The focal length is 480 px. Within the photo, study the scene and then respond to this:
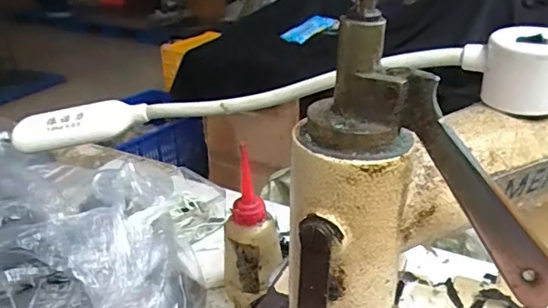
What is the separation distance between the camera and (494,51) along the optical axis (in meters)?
0.230

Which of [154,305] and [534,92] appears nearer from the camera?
[534,92]

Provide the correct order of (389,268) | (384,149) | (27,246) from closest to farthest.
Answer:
(384,149), (389,268), (27,246)

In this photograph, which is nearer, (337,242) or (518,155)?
(337,242)

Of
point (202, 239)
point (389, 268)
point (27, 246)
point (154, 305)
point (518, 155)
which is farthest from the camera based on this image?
point (202, 239)

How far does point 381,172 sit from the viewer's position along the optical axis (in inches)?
6.74

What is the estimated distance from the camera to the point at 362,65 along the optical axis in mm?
169

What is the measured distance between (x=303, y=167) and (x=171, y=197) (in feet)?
1.170

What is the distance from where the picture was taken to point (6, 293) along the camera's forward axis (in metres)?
0.417

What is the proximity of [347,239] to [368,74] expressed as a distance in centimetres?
6.2

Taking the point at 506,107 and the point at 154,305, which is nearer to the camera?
the point at 506,107

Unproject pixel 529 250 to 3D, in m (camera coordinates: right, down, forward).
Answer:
(0.096, 0.036, 0.175)

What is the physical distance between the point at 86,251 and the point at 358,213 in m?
0.320

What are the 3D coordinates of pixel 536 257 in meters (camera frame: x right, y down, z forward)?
(0.099, 0.039, 0.175)

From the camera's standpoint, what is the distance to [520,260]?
0.177 metres

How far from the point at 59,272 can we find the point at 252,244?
171 millimetres

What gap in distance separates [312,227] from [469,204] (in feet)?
0.193

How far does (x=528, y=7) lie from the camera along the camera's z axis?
144.4 cm

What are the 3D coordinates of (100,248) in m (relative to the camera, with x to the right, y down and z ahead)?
(-0.152, 0.084, 0.430)

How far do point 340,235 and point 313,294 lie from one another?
29 mm

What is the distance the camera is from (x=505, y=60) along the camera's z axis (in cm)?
22.5

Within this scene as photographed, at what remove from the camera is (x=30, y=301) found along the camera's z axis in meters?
0.418

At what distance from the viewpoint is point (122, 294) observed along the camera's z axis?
1.336ft
